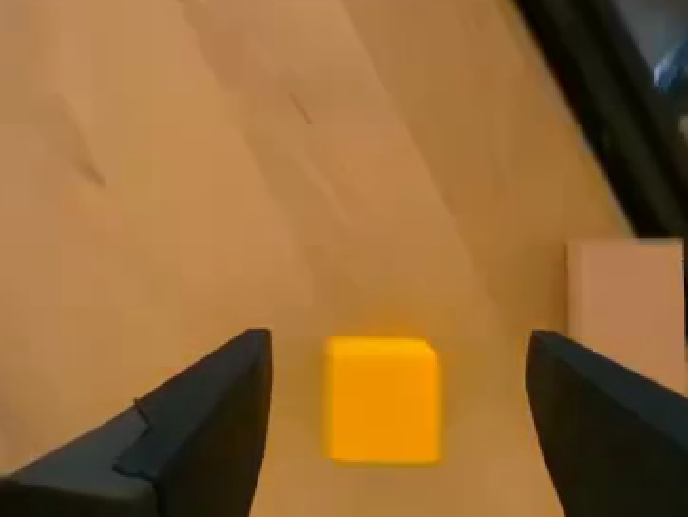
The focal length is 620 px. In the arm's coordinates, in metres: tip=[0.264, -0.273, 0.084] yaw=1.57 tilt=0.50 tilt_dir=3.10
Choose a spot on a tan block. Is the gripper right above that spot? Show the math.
Tan block: at (628, 301)
Where the gripper would land: (369, 360)
Gap right in the picture ≈ 0.084 m
Gap up in the picture ≈ 0.018 m
Picture right, in the arm's axes = (cos(yaw), sin(yaw)) = (cos(1.57), sin(1.57)) = (0.001, 1.000)
Picture up, in the arm's axes = (-sin(yaw), cos(yaw)) = (-1.000, 0.001)
Move = gap right × picture right + gap up × picture up = 0.084 × (0.001, 1.000) + 0.018 × (-1.000, 0.001) = (-0.018, 0.084) m
New position = tip + move = (0.264, -0.273) + (-0.018, 0.084) = (0.246, -0.189) m
Length of the move = √((-0.018)² + 0.084²) = 0.086 m
Lined up (within 0.02 m)? 0.086 ≥ 0.02, so no
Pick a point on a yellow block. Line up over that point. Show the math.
Yellow block: at (386, 398)
Where the gripper would land: (369, 360)
Gap right in the picture ≈ 0.005 m
Gap up in the picture ≈ -0.011 m
Picture right, in the arm's axes = (cos(yaw), sin(yaw)) = (cos(1.57), sin(1.57)) = (0.001, 1.000)
Picture up, in the arm's axes = (-sin(yaw), cos(yaw)) = (-1.000, 0.001)
Move = gap right × picture right + gap up × picture up = 0.005 × (0.001, 1.000) + (-0.011) × (-1.000, 0.001) = (0.011, 0.005) m
New position = tip + move = (0.264, -0.273) + (0.011, 0.005) = (0.275, -0.268) m
Length of the move = √(0.011² + 0.005²) = 0.012 m
Already lined up (within 0.02 m)? 0.012 < 0.02, so yes
